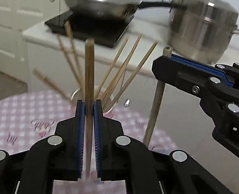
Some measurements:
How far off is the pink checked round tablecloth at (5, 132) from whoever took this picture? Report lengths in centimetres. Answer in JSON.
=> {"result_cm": 34.8}
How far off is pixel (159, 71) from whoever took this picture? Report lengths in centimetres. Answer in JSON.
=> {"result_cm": 13.1}
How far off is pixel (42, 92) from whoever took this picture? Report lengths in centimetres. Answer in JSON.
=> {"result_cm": 46.9}
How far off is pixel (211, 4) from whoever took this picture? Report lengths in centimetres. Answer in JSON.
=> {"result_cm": 49.6}
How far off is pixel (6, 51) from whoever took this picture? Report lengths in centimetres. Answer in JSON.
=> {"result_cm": 130.8}
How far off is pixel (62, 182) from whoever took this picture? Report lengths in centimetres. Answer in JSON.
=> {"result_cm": 30.8}
